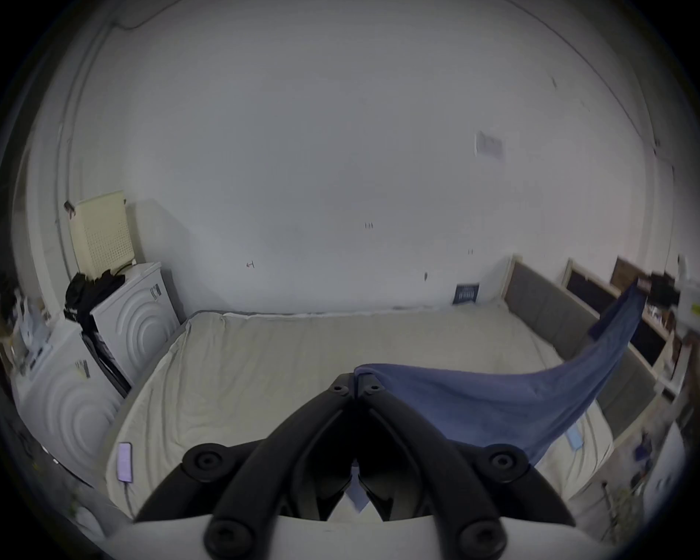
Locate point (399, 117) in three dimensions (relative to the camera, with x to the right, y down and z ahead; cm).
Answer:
(23.2, -77.1, 78.8)

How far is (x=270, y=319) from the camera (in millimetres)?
1040

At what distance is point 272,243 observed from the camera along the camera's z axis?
1.026 metres

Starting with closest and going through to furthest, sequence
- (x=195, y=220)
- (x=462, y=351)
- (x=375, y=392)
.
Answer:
(x=375, y=392) → (x=462, y=351) → (x=195, y=220)

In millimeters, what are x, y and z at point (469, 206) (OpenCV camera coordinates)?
(651, -401, 989)

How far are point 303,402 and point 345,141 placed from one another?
1076 mm

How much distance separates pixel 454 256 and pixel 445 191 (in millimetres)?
373

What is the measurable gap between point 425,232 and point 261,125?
0.984 metres

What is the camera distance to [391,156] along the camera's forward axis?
87.4cm

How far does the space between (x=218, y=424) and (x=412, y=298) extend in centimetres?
112.3

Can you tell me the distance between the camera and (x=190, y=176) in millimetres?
834

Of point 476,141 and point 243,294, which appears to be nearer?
point 476,141

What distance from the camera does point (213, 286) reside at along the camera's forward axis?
43.91 inches

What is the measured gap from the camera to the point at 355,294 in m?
1.168

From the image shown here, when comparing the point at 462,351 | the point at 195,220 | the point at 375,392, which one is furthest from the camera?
the point at 195,220

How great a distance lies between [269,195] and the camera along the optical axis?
36.38 inches

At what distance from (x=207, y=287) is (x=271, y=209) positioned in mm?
656

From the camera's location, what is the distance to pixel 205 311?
3.522 ft

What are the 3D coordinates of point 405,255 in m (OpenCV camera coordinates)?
(0.292, -0.129, 1.090)

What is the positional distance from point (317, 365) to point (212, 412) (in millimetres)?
438

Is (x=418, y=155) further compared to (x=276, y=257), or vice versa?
(x=276, y=257)

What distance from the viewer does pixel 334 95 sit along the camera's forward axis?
72.9cm
